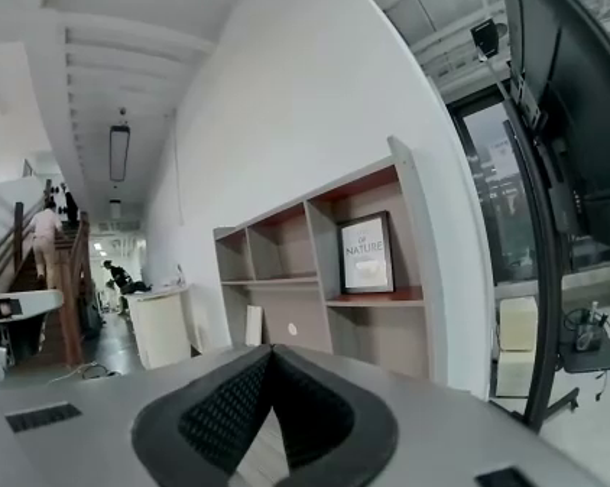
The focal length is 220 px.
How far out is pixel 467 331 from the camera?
448 mm

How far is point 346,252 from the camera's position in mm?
627

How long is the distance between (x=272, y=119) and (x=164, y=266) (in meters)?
2.457

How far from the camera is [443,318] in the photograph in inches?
18.29

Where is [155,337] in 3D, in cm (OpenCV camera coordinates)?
(-94.3, 62.0, 114.2)

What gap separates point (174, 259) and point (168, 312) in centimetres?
102.7

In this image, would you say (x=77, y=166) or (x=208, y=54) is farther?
(x=77, y=166)

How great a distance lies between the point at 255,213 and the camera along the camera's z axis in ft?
3.223

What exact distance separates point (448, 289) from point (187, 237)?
5.993ft

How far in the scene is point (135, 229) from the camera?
363.8 cm

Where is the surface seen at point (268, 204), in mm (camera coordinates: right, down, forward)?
(-156, -168, 913)

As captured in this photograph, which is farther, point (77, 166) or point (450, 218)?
point (77, 166)

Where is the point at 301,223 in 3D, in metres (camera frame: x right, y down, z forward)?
(-0.012, -0.073, 0.778)

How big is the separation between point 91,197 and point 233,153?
12.868 feet

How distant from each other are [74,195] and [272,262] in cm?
395.3

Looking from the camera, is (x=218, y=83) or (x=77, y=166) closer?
(x=218, y=83)

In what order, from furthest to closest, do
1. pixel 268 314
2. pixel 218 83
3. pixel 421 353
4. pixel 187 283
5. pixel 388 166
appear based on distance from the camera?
pixel 187 283 > pixel 218 83 > pixel 268 314 > pixel 421 353 > pixel 388 166

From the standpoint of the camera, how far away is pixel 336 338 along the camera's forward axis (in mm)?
570

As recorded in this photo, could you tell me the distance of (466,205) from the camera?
1.449ft

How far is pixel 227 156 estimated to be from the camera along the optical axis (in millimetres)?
1128

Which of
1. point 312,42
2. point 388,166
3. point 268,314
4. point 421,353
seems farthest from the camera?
point 268,314

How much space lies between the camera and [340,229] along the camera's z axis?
64.6 centimetres

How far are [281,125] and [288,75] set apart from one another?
0.216m
